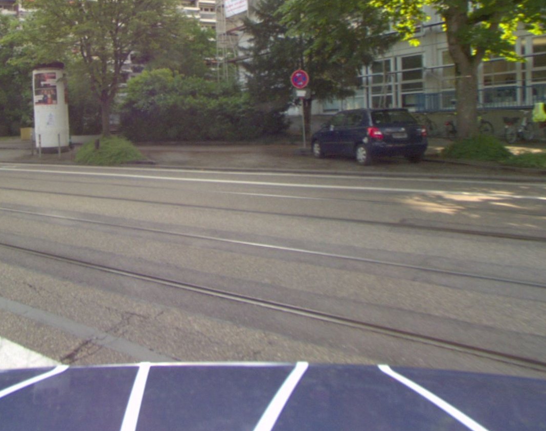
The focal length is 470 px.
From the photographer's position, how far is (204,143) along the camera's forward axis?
69.0ft

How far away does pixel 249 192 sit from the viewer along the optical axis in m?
11.4

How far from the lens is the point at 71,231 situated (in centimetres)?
630

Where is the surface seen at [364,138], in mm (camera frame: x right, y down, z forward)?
(2126, -1991, 12561)

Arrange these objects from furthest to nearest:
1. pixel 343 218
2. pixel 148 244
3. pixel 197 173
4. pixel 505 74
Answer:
pixel 505 74, pixel 197 173, pixel 343 218, pixel 148 244

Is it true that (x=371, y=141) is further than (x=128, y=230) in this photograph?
Yes

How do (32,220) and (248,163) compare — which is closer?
(32,220)

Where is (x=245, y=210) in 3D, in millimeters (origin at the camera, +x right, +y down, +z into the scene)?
(-600, -105, 9071)

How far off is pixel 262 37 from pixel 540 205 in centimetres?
1234

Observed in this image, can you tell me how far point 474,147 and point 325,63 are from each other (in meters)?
5.90

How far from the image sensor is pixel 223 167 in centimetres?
1669

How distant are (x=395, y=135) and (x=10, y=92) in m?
35.8

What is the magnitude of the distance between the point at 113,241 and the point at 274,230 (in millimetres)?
2419

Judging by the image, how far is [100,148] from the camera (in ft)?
52.5

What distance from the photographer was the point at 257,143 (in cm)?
2021

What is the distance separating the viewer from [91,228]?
641 centimetres

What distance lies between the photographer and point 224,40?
31.4 meters

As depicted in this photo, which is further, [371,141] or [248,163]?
[248,163]

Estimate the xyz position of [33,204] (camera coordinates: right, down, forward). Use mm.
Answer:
(-4605, -116, 8301)

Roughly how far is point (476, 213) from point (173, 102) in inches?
739

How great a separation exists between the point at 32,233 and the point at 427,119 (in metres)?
19.9

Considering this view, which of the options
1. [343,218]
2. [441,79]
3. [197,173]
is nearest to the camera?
[343,218]

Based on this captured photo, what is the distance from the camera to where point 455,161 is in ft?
46.2
